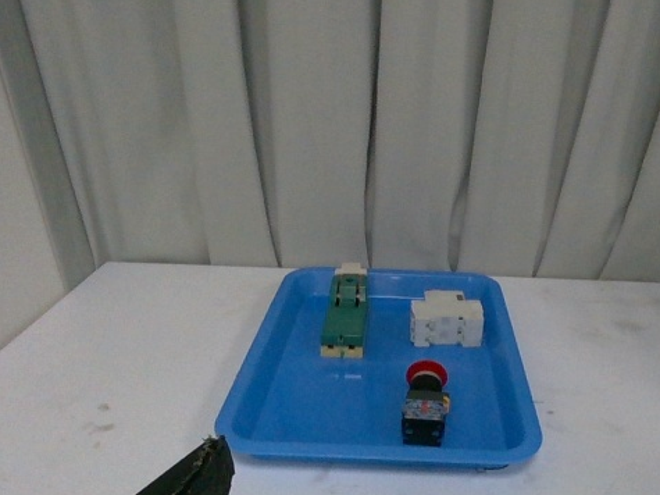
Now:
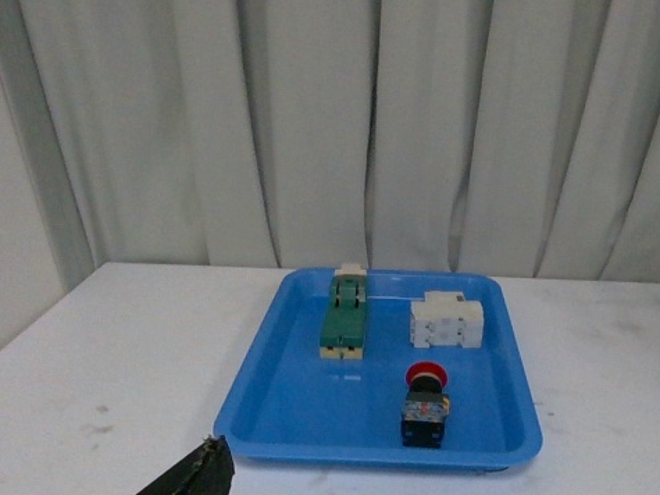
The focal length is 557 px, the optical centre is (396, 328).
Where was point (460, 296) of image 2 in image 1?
[460, 295]
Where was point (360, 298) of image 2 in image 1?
[360, 297]
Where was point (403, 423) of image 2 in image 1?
[404, 421]
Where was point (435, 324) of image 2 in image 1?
[435, 323]
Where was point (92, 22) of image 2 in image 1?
[93, 22]
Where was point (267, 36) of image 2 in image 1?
[267, 36]
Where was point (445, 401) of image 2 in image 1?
[445, 399]
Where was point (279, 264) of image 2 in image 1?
[280, 264]
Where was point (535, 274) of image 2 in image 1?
[535, 273]
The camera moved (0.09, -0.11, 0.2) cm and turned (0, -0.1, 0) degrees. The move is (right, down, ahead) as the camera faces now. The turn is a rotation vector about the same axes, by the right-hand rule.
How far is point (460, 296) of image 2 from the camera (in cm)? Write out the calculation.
Same point in image 1: (460, 295)
Lens distortion: small
Corrected for the turn = (460, 295) rotated by (0, 0.1, 0) degrees = (461, 295)
Shift in x = 461 - 460 = 1 px, too small to triangulate
Estimated depth ~ 61.6 cm
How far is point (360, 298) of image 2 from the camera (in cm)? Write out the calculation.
Same point in image 1: (360, 297)
Lens distortion: small
Corrected for the turn = (360, 297) rotated by (0, 0.1, 0) degrees = (361, 297)
Shift in x = 361 - 360 = 1 px, too small to triangulate
Estimated depth ~ 61.4 cm
